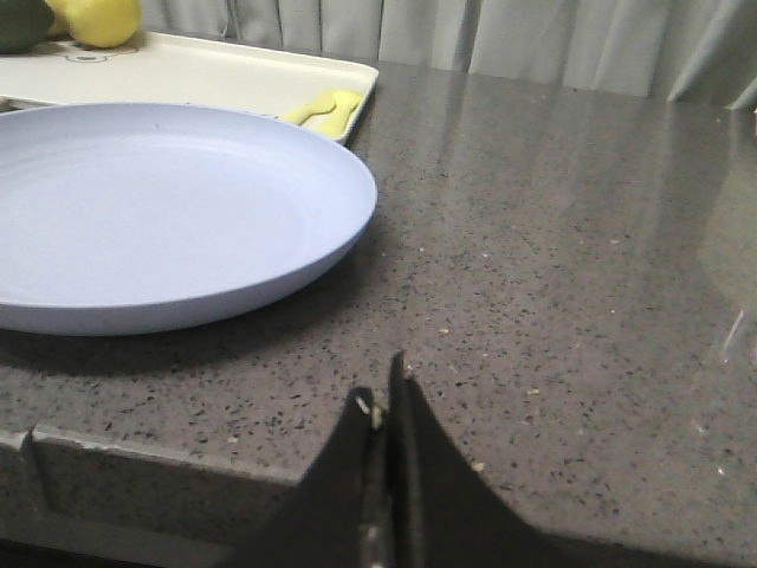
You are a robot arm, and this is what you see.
end effector advance needed to reach the plate at pixel (154, 218) - 195 millimetres
required lateral move for the plate at pixel (154, 218) - Left
